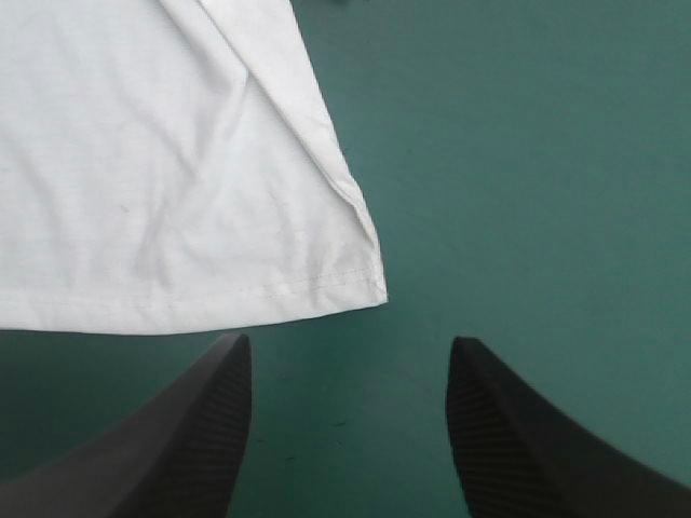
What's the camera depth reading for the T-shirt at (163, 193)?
11.6 inches

